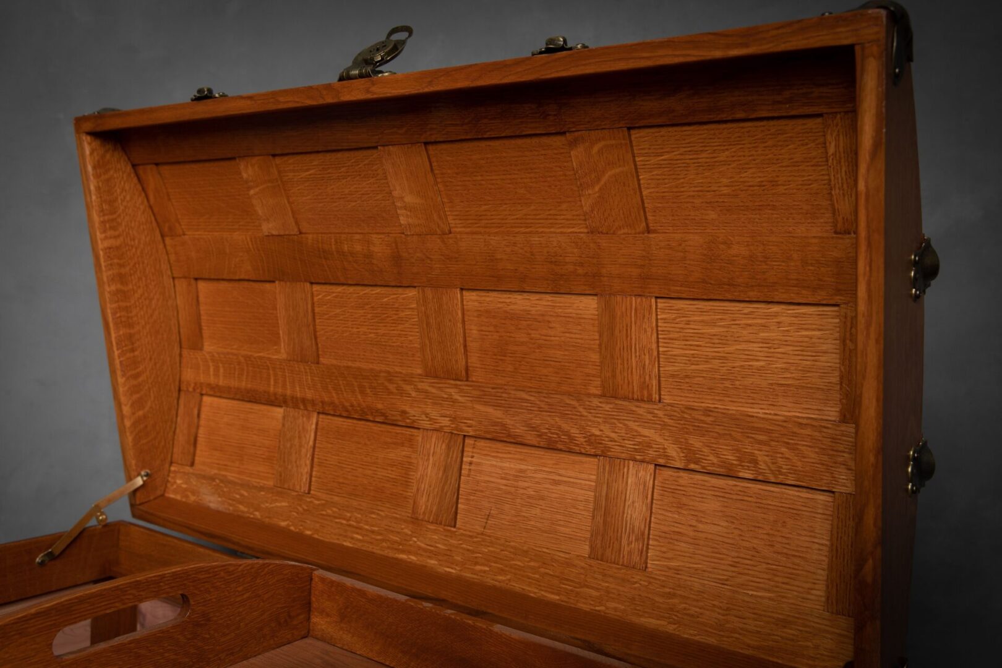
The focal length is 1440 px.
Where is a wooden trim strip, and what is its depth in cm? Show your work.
Position in the image: (526, 70)
Endpoints: (81, 124), (881, 22)
Span in the image = √((881 − 81)² + (124 − 22)²) = 806 px
Physical span ≈ 78.0 cm
Depth = focal length × physical span / span in the image = 1440 × 78.0 / 806 = 139.4 cm
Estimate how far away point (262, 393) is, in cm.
192.1
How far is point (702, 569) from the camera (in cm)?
152.3
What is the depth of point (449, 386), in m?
1.715
